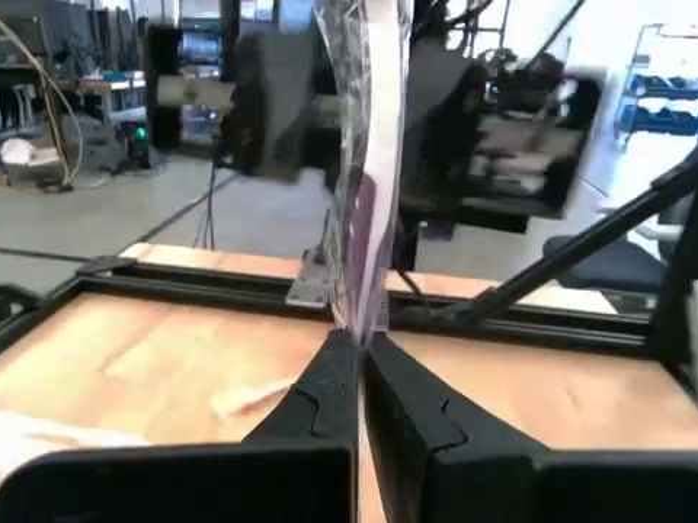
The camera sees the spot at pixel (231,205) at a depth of 3717mm.
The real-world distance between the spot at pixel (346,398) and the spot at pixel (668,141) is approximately 5681mm.
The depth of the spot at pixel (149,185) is 4266mm.
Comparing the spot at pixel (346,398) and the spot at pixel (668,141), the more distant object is the spot at pixel (668,141).
